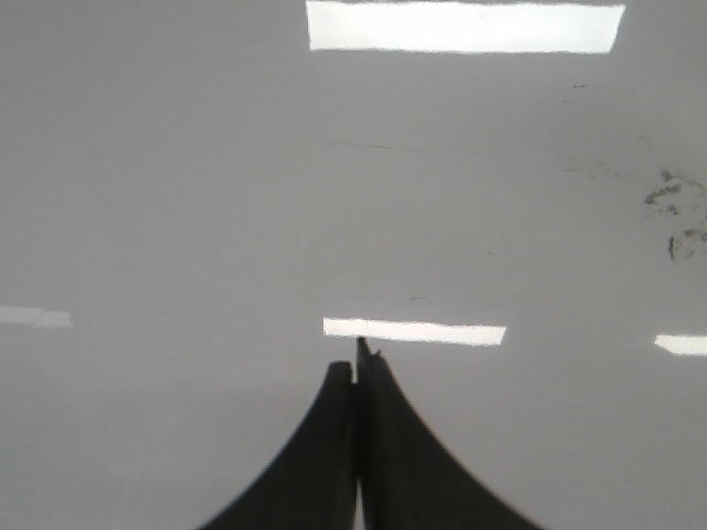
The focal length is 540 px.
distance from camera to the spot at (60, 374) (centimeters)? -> Roughly 33.4 cm.
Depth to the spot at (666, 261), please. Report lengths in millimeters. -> Roughly 333 mm.
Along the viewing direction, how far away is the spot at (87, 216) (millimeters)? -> Roughly 353 mm.
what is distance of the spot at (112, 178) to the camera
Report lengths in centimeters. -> Roughly 35.8 cm.
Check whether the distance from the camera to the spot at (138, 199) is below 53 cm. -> Yes.
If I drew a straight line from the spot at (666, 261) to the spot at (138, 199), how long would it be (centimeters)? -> Roughly 33.2 cm.
